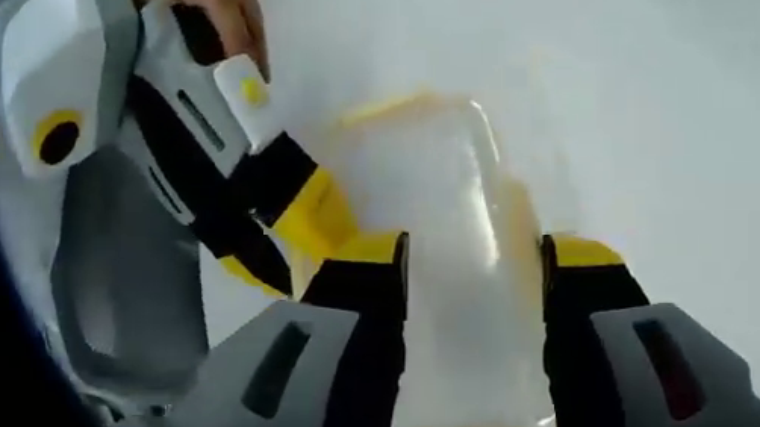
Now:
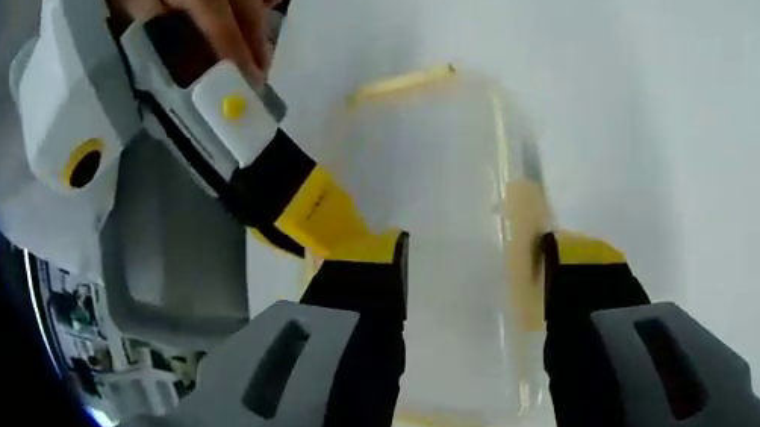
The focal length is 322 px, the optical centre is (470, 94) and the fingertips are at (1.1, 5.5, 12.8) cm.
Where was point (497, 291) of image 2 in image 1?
[496, 293]
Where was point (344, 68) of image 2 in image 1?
[302, 100]
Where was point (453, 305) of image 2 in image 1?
[451, 312]
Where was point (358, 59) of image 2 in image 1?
[316, 92]
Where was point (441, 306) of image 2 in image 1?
[438, 316]
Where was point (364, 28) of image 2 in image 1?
[320, 62]
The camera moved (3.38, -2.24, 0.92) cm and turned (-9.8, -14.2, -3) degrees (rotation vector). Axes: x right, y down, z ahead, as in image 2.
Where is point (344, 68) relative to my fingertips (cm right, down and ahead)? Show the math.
Match in image 1: (302, 100)
Lens distortion: too large to triangulate
Estimated depth ≈ 28.4 cm
Right of the camera ≈ -11.8 cm
Down from the camera ≈ -2.4 cm
From the fingertips = (right, down, depth) - fingertips = (-11.8, -2.4, 28.4) - (1.1, 5.5, 12.8) = (-12.9, -7.9, 15.6) cm
Between the fingers? no
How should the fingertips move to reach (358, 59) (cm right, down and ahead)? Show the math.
Match in image 1: (316, 92)
Lens distortion: too large to triangulate
Estimated depth ≈ 28.3 cm
Right of the camera ≈ -10.4 cm
Down from the camera ≈ -3.2 cm
From the fingertips = (right, down, depth) - fingertips = (-10.4, -3.2, 28.3) - (1.1, 5.5, 12.8) = (-11.5, -8.7, 15.5) cm
Between the fingers? no
